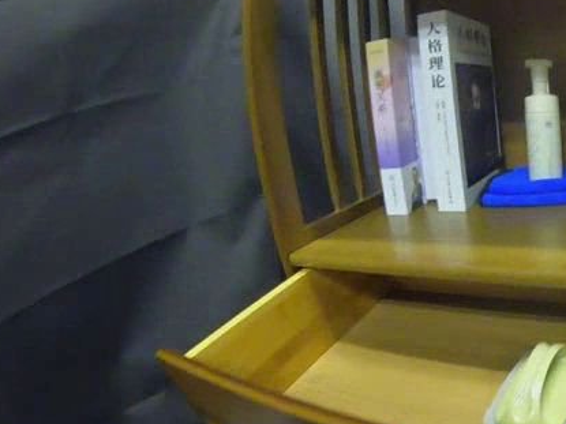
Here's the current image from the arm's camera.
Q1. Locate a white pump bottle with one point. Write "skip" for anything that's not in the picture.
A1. (542, 119)

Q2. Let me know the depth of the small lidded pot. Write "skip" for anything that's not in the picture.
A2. skip

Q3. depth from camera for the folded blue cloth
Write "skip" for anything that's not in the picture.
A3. About 434 mm from the camera.

